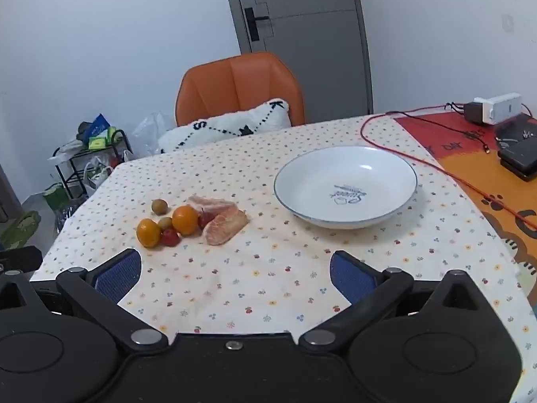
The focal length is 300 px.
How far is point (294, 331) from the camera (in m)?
0.251
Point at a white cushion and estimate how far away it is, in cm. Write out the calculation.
Pixel: (270, 117)
Edge pixels: (159, 138), (288, 112)
Span in the image = √((288 − 159)² + (138 − 112)²) = 132 px
Physical span ≈ 47.3 cm
Distance from the camera = focal length × physical span / span in the image = 300 × 47.3 / 132 = 107.5 cm
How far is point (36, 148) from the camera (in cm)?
229.4
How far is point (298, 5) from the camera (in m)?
1.698
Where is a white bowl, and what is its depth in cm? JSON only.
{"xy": [336, 186], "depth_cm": 44.1}
